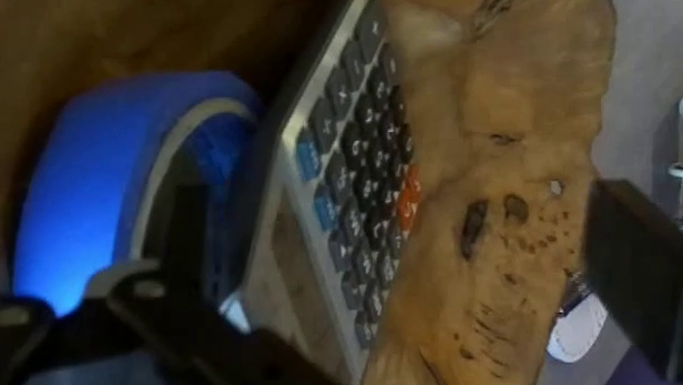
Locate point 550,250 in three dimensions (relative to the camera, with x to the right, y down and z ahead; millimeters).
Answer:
(87, 24, 358)

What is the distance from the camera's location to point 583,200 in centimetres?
36.8

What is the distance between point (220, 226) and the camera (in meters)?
0.17

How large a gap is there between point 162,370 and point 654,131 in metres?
0.56

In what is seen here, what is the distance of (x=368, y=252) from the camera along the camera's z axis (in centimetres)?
24.4

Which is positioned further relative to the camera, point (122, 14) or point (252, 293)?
point (122, 14)

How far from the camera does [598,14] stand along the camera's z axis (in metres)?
0.35

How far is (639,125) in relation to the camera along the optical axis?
1.903ft

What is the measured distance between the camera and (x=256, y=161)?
186 mm

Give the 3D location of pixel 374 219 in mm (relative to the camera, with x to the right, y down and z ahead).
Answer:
(9, 8, 248)

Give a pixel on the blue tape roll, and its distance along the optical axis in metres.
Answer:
(98,178), 0.161 metres

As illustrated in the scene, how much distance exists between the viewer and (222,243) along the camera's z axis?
0.17 m

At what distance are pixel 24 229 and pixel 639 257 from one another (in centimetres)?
11.7

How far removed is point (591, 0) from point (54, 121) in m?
0.24

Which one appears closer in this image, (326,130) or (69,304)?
(69,304)

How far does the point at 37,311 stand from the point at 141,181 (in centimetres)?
5.7

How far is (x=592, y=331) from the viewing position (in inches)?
21.30

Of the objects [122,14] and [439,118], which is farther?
[439,118]
